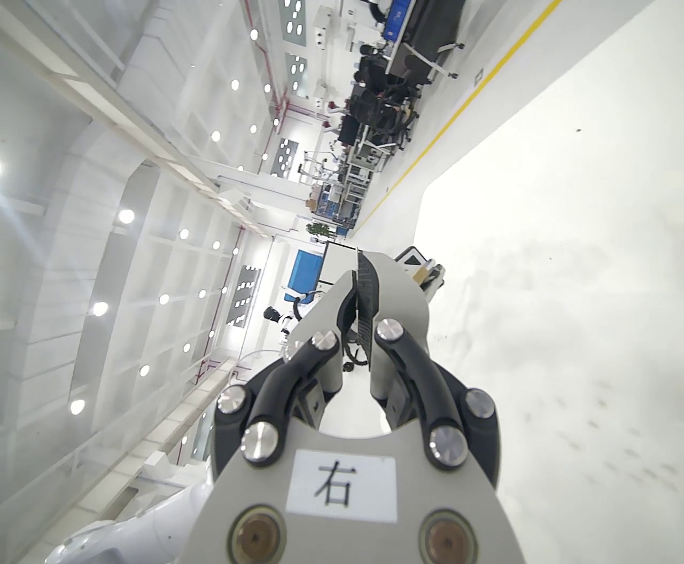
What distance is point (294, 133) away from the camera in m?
6.069

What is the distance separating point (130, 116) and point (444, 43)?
10.498ft

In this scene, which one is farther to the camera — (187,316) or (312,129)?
(312,129)

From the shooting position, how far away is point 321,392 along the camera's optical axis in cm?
8.4

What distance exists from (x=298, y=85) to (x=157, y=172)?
153.20 inches

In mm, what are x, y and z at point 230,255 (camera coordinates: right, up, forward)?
(-2733, 322, 6238)

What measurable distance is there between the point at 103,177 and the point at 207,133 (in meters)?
1.918

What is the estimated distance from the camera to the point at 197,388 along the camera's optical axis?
5399mm

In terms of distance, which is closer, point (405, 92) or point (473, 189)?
point (473, 189)

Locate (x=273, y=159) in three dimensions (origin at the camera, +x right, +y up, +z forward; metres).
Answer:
(-1.641, 2.627, 6.118)

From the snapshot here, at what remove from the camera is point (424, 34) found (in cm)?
237.2

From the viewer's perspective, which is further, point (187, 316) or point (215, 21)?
point (187, 316)

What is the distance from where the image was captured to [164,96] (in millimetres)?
2883

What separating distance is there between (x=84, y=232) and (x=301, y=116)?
507.3 centimetres

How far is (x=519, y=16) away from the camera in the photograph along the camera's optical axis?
5.373ft

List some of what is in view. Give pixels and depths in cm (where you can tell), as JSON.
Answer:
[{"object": "lock", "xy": [422, 274], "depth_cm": 20.2}, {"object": "key", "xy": [357, 255]}]

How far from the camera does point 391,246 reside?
3346 millimetres

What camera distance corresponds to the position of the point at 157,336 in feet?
14.473
